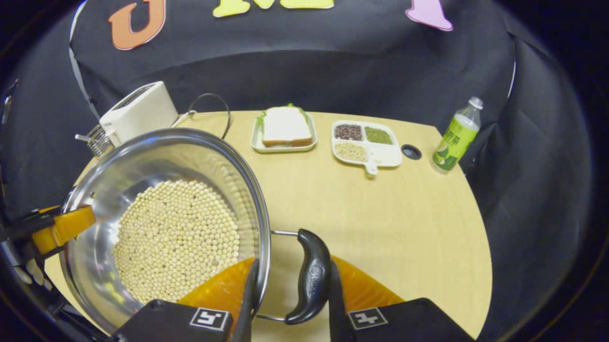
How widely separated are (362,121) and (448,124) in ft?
1.548

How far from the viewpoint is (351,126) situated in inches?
19.82

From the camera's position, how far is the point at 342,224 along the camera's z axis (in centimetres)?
33.2

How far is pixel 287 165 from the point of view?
0.425 metres

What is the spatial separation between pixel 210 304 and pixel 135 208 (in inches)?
9.10

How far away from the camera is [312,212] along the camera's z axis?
347 mm

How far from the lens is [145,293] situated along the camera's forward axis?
143mm

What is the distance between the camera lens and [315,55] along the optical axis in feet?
1.735

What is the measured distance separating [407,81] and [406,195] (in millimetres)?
460

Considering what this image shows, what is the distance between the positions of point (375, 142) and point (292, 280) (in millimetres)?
383

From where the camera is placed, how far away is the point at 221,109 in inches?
25.47

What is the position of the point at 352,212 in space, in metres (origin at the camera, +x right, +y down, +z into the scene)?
(0.087, 0.082, 0.349)

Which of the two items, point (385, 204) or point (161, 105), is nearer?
point (385, 204)

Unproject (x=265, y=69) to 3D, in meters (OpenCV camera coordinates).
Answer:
(-0.115, -0.366, 0.567)

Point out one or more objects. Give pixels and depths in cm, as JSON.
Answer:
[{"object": "sandwich plate", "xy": [285, 129], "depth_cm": 44.9}, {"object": "green bottle", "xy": [455, 135], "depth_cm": 33.6}]

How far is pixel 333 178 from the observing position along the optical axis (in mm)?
402

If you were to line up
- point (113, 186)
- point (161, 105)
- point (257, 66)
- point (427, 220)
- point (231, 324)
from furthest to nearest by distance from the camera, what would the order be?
point (257, 66) → point (161, 105) → point (427, 220) → point (113, 186) → point (231, 324)

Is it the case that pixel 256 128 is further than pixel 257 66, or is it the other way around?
pixel 257 66
